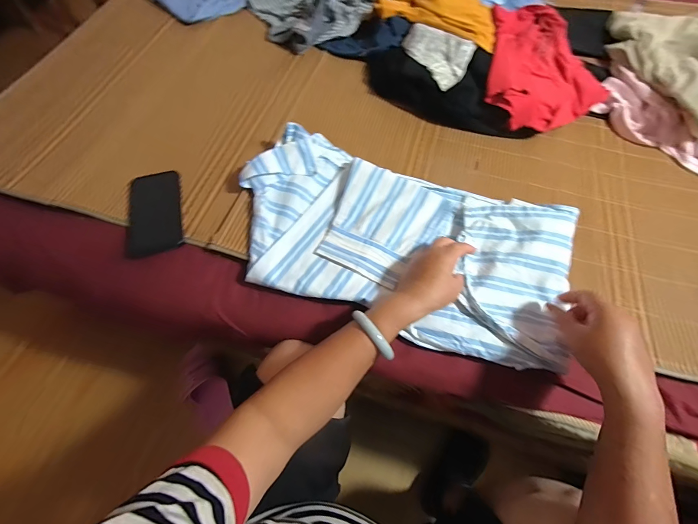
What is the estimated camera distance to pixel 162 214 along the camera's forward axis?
524 millimetres

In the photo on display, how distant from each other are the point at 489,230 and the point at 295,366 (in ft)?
1.193

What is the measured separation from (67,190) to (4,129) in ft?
0.705

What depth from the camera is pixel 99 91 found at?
2.155ft

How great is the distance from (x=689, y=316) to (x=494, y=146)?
40.0cm

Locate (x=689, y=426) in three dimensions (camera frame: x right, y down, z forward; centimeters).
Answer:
(42.6, 20.6, 40.3)

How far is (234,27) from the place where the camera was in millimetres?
763

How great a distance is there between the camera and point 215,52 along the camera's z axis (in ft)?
2.376

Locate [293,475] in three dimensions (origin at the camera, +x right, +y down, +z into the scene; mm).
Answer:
(-73, 280, 423)

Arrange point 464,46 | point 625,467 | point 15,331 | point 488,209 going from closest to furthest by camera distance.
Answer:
point 625,467
point 488,209
point 464,46
point 15,331

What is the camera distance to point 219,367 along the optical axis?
83.6 cm

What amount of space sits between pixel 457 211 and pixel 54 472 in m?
1.084

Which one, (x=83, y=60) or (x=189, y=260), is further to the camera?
(x=83, y=60)

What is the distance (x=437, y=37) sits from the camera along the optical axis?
0.635 meters

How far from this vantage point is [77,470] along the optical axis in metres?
0.772

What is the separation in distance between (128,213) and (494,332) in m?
0.598

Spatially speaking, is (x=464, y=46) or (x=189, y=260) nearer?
(x=189, y=260)

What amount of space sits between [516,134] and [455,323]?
16.15 inches

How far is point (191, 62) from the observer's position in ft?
2.300

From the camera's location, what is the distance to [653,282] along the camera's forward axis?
1.650 ft

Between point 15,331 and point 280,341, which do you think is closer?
point 280,341

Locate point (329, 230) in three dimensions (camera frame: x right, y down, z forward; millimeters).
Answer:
(-31, -51, 523)

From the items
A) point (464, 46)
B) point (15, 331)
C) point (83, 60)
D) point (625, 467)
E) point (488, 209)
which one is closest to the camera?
point (625, 467)
